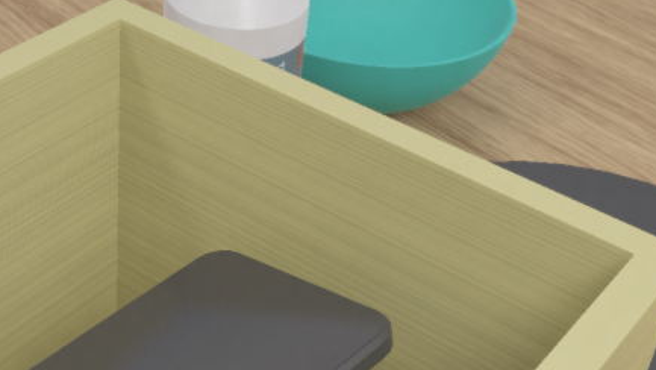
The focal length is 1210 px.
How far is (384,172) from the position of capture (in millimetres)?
355

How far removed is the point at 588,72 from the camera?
75.0 centimetres

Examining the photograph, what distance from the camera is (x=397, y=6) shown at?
2.459ft

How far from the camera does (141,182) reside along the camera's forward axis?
42.1 centimetres

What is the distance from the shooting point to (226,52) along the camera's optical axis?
1.248 ft

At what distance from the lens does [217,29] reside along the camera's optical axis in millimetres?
525

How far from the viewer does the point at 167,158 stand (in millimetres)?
408

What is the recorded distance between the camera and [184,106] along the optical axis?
39.2 centimetres

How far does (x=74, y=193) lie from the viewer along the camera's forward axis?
16.11 inches

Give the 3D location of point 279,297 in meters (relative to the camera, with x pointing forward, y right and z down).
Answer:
(0.345, -0.014, 0.032)

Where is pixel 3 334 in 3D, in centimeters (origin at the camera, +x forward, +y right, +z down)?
(40.8, -11.1, 5.1)
